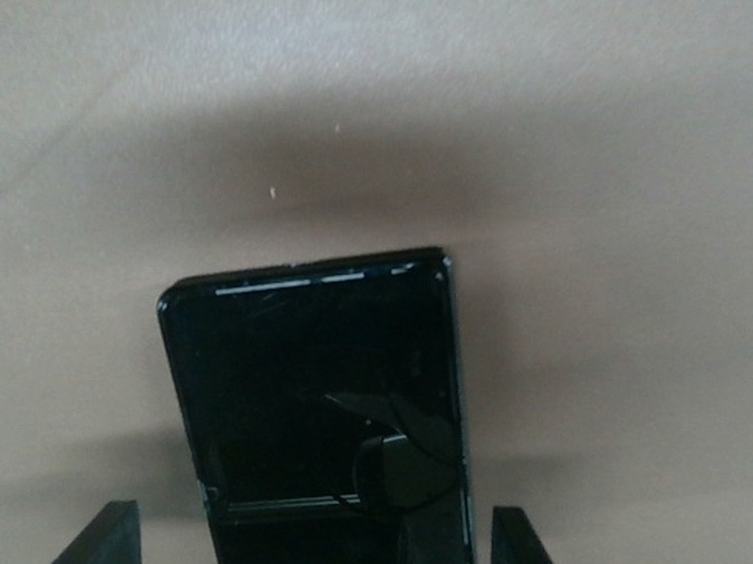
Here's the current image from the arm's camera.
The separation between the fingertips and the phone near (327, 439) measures 2.8 centimetres.
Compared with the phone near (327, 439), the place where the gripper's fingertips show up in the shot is lower.
